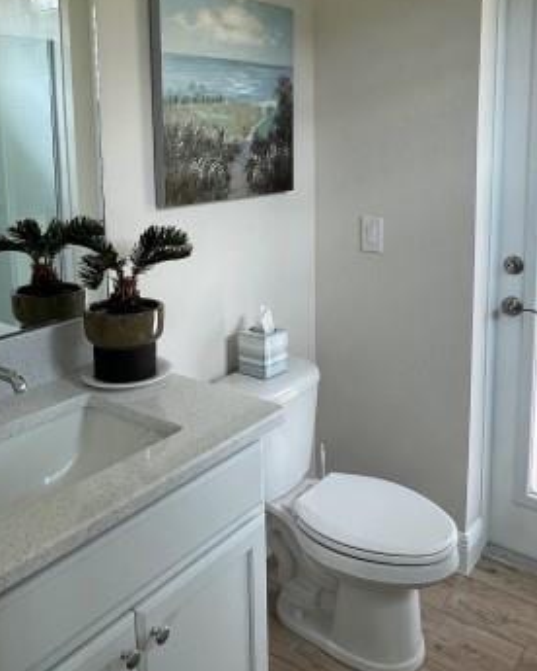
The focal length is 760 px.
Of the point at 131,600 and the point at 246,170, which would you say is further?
the point at 246,170

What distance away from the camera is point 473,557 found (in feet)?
8.49

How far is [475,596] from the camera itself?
96.9 inches

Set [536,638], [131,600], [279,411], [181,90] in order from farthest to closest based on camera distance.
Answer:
[536,638], [181,90], [279,411], [131,600]

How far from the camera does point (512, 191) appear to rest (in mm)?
2357

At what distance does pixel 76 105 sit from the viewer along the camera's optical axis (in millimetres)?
1689

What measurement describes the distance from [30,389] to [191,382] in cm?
36

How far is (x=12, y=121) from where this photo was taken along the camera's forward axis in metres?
1.58

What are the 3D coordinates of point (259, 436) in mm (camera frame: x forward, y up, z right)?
(1519, -196, -20)

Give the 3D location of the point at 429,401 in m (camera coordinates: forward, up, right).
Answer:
(2.49, -0.20, 0.51)

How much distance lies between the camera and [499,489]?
8.56 feet

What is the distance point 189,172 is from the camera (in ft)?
6.52

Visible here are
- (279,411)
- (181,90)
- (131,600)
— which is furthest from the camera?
(181,90)

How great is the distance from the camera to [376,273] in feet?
8.23

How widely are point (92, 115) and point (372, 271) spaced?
1.13 m

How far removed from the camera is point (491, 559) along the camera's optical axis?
2652 mm

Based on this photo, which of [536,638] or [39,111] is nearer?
[39,111]

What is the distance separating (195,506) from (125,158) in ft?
2.93

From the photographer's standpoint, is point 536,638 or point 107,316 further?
point 536,638

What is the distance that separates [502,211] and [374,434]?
33.7 inches

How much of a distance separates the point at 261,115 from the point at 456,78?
58 cm

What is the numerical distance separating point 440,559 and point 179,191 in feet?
3.76

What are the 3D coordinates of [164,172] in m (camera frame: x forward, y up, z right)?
(1.92, 0.42, -0.27)
